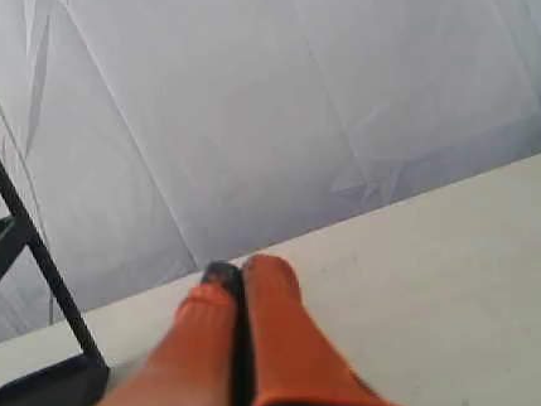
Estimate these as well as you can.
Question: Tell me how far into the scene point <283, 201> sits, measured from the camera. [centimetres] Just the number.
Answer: 80.5

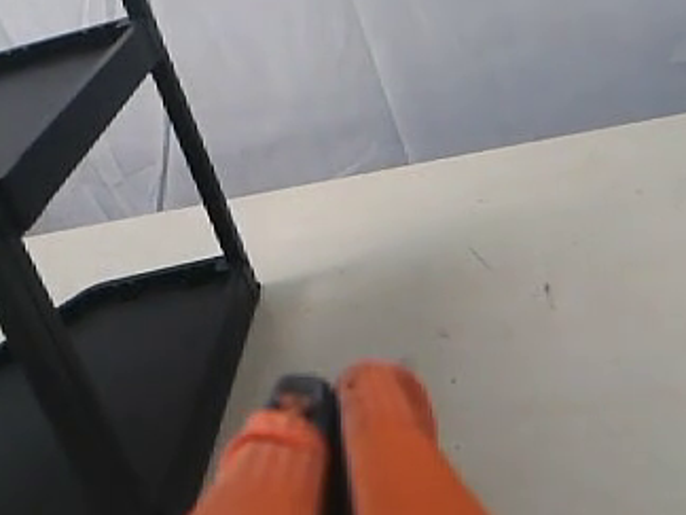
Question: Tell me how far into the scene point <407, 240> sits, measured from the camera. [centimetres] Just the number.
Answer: 61.3

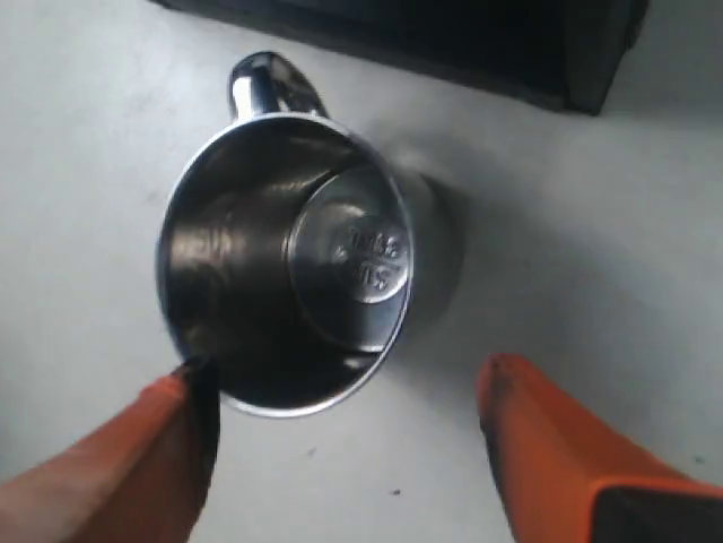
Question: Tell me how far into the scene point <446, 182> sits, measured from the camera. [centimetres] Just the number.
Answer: 21.6

